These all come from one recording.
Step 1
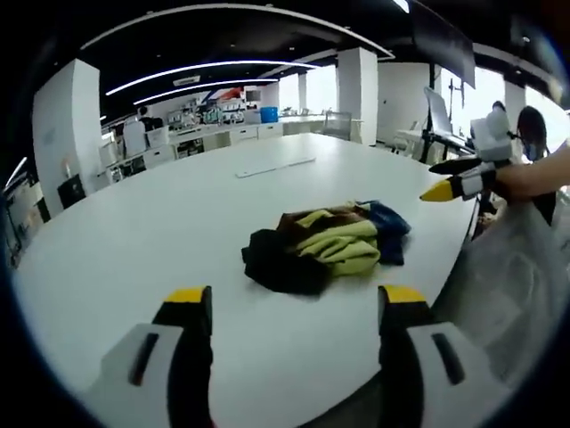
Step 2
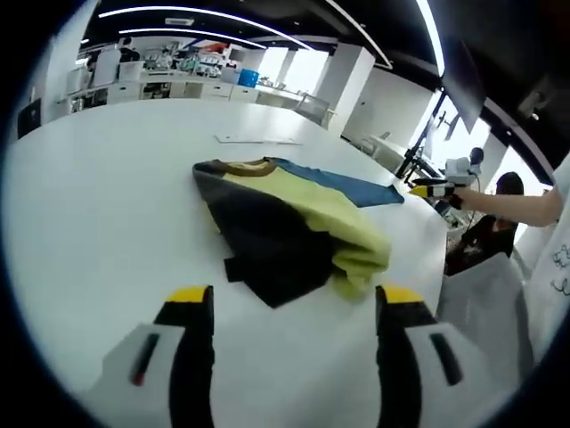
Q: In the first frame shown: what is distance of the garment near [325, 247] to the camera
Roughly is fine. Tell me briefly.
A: I'd estimate 24 centimetres.
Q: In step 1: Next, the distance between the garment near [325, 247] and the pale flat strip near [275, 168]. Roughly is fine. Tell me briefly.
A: Straight line: 46 centimetres.
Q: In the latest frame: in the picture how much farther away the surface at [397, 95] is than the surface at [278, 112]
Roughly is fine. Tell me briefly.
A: It's 286 centimetres deeper.
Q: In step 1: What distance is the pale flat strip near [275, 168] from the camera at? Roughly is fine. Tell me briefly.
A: The depth is 64 centimetres.
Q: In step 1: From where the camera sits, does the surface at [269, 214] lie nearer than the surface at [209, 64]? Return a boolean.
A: true
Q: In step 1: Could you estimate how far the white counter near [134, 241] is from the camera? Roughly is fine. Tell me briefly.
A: Estimated at 31 centimetres.
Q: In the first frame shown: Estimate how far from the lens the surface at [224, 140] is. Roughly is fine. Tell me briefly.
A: Around 250 centimetres.
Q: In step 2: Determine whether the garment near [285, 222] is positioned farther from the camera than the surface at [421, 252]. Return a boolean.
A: false
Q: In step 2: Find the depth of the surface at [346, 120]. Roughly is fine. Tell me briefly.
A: The surface at [346, 120] sits about 454 centimetres away.
